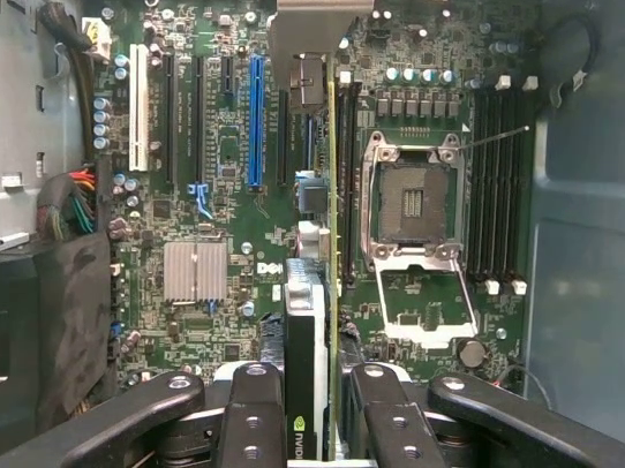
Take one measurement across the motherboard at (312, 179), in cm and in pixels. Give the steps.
Actual size ≈ 30.4 cm
Edge pixels: (114, 181), (529, 177)
Size in pixels = √((529 - 114)² + (181 - 177)²) = 415 px
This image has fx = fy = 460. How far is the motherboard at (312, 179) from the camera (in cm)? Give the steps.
Depth = focal length · actual size / size in pixels = 460 · 30.4 / 415 = 33.7 cm
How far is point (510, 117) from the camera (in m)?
0.332
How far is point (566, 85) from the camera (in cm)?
30.3
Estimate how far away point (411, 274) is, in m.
0.339
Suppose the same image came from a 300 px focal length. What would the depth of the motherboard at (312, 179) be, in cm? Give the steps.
Depth = focal length · actual size / size in pixels = 300 · 30.4 / 415 = 22.0 cm
